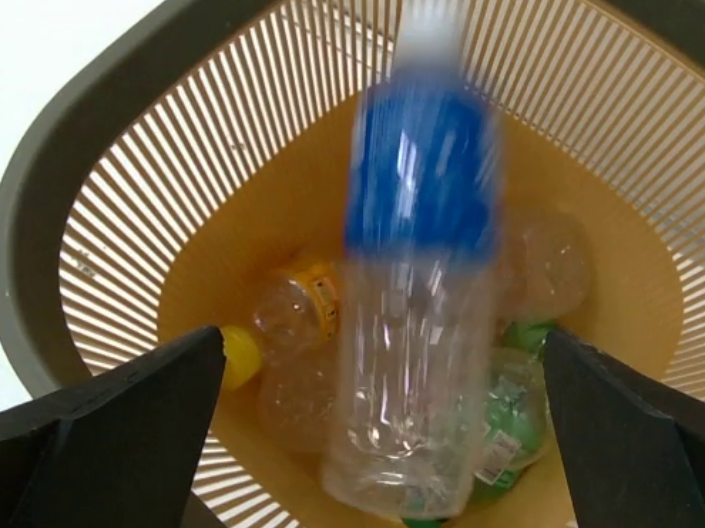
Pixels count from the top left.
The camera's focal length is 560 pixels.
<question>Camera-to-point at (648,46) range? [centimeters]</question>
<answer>roughly 22.2 centimeters</answer>
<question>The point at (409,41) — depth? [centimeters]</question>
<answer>roughly 26.9 centimeters</answer>
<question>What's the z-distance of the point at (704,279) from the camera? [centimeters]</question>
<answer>roughly 24.6 centimeters</answer>
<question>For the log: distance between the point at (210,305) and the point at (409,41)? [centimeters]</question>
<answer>roughly 17.1 centimeters</answer>
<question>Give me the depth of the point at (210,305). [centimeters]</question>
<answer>roughly 30.9 centimeters</answer>
